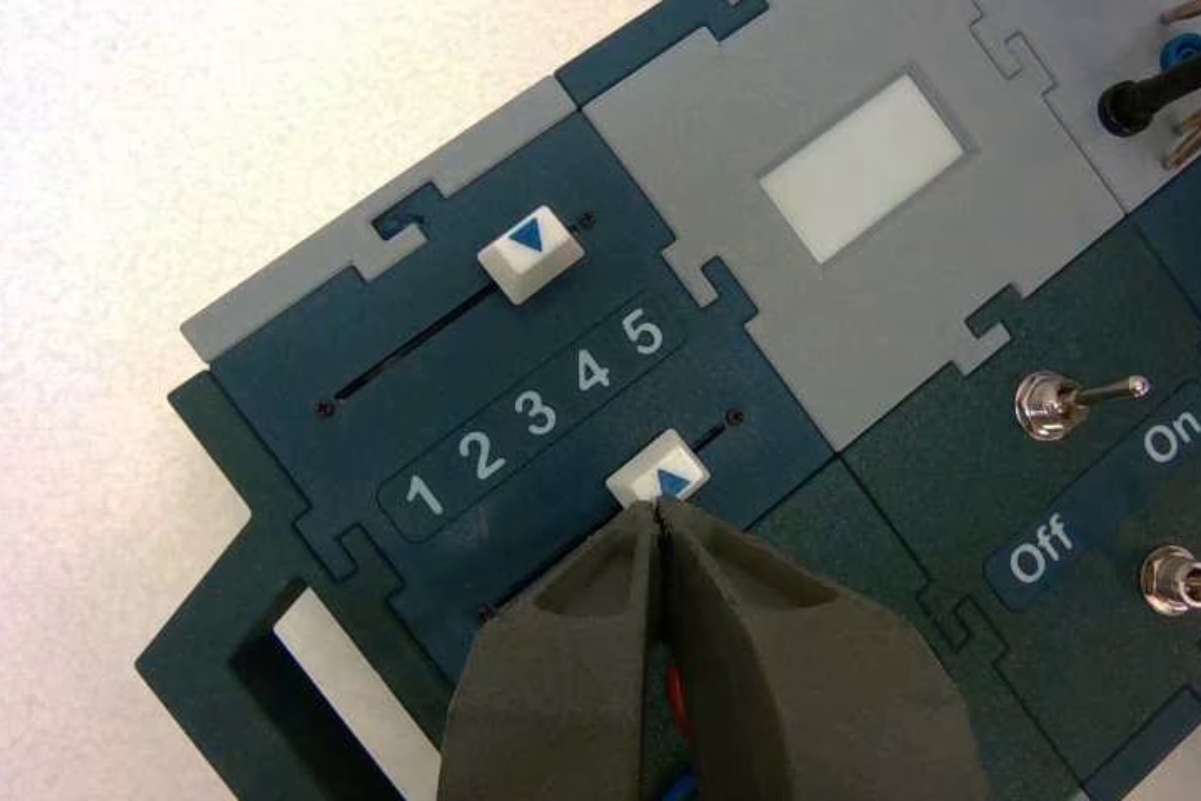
If your eyes travel up the frame, which of the top slider at <531, 256> or the bottom slider at <661, 471> is the final one they meet?

The top slider

A horizontal line sweeps down the photo from the top edge. Which of the top slider at <531, 256> or the bottom slider at <661, 471> does it touch first?

The top slider

